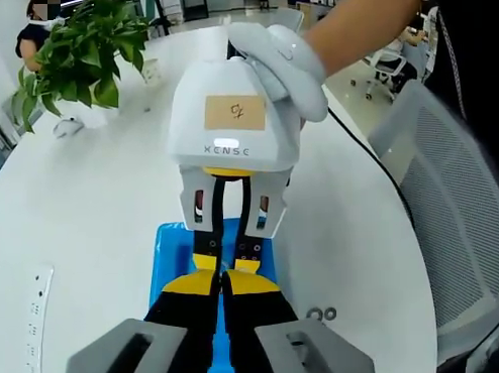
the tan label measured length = 2.5 cm
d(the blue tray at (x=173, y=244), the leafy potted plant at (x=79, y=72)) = 40.5 cm
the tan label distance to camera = 8.9 cm
